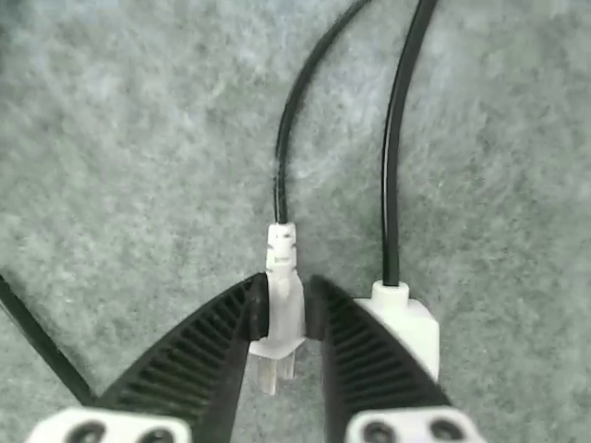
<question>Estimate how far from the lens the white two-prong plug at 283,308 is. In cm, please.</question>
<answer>13.0 cm</answer>
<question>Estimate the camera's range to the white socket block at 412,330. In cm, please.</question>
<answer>13.4 cm</answer>
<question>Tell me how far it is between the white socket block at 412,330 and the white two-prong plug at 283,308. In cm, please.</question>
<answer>4.2 cm</answer>
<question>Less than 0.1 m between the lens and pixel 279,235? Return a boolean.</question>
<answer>false</answer>
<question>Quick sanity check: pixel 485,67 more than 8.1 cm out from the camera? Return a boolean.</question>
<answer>true</answer>
